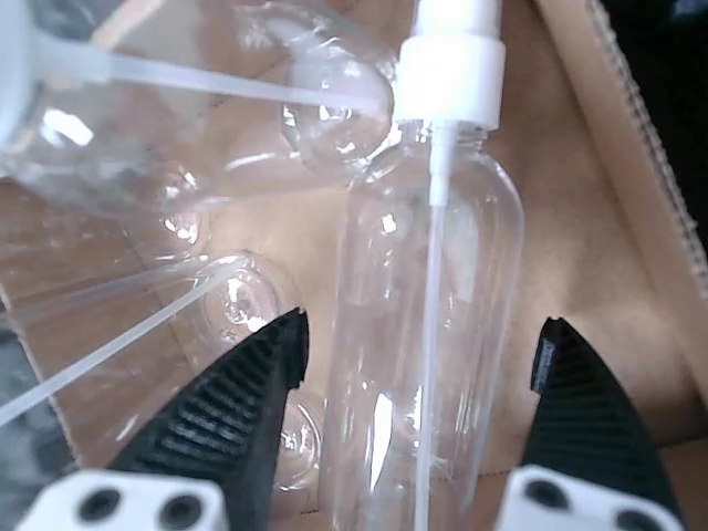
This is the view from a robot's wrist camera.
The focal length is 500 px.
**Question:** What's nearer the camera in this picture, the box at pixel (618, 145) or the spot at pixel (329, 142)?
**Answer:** The box at pixel (618, 145).

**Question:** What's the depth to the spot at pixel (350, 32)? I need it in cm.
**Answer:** ~13.4 cm.

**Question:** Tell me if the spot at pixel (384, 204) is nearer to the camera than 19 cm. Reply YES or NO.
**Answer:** YES.

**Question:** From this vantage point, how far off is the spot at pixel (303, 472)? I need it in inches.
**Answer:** ~6.9 in.

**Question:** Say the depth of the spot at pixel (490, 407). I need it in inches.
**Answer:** ~5.6 in.

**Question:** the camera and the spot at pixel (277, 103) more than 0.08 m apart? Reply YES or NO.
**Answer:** YES.

